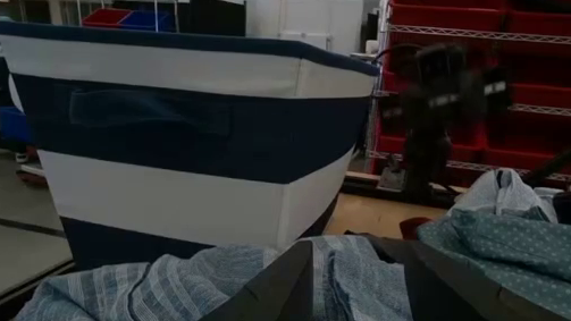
With depth held fixed, what translation aligns the gripper with the cloth at (142, 297)? Answer in millimetres. Positive means right and down.
Answer: (-128, +84)
If the gripper moves 45 millimetres in the direction it points, is it still short of the cloth at (142, 297), or not?
Answer: Yes.
